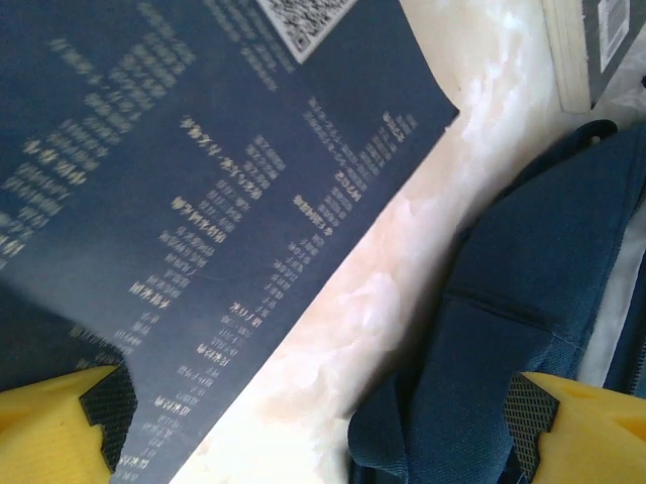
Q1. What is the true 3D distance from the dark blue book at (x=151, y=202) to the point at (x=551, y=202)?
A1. 16.5 cm

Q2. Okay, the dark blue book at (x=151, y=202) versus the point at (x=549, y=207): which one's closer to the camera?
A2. the dark blue book at (x=151, y=202)

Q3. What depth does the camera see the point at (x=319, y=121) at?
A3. 10.5 cm

